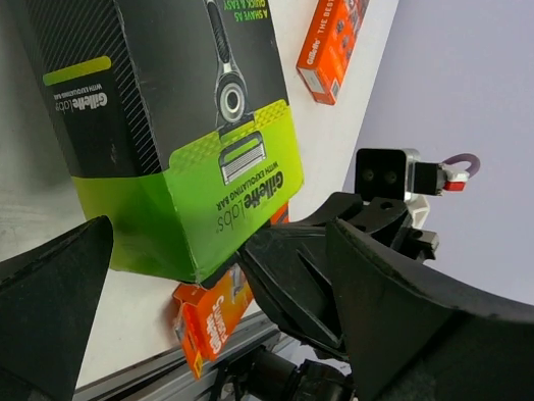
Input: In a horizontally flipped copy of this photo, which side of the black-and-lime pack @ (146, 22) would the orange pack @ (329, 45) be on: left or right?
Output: left
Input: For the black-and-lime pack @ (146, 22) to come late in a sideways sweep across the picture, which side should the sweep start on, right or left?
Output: right
